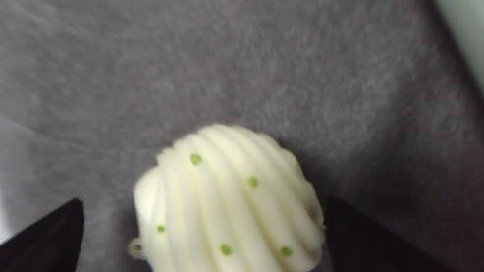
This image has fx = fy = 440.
Query: Looking at this photo, what's the depth of the twisted bun at [226, 241]? A rough figure will do. Reply in plain English.
Result: The twisted bun at [226, 241] sits about 11cm away.
